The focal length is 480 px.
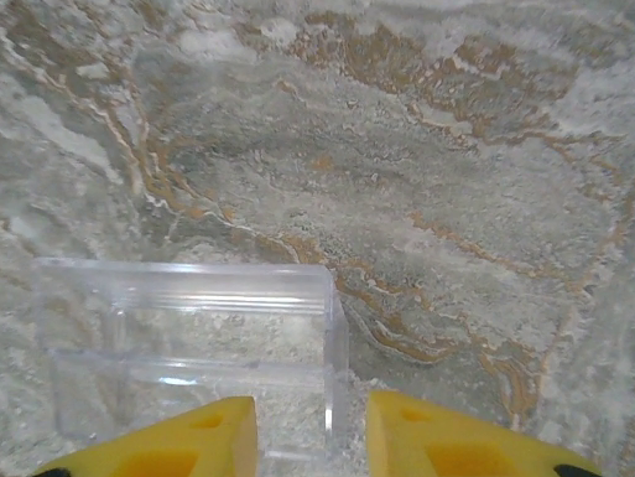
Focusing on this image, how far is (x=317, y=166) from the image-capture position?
0.21 m

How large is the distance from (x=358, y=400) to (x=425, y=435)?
0.14 meters

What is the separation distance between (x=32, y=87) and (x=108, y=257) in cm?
9.5

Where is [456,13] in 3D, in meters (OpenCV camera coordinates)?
(0.060, -0.098, 0.210)

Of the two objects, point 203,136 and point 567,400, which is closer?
point 567,400

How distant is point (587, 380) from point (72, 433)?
0.23 metres

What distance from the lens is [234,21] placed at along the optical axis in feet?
0.73

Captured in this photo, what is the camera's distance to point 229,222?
0.22m

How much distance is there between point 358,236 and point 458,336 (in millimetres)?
59

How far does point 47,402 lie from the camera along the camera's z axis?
225 millimetres

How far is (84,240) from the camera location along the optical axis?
227 mm

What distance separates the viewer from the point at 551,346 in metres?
0.20

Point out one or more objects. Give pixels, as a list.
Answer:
- clear plastic stand [193, 343]

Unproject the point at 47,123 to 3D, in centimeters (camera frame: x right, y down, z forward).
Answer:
(-13.3, -5.7, 23.3)

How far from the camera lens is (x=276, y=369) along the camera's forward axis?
0.21 m

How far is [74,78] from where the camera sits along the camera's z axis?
232mm

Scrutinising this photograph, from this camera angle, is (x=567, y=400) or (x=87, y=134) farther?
(x=87, y=134)
